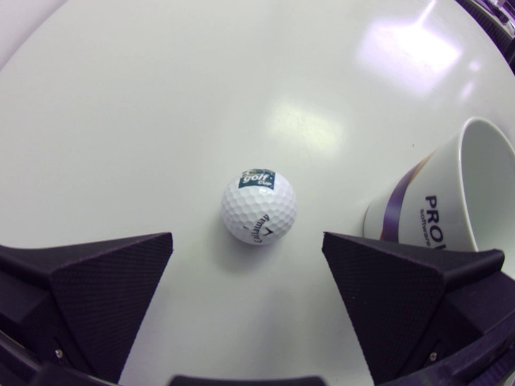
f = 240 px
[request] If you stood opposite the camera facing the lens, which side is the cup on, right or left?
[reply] Left
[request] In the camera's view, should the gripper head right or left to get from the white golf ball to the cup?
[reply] Right
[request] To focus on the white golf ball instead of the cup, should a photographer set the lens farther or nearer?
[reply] Farther
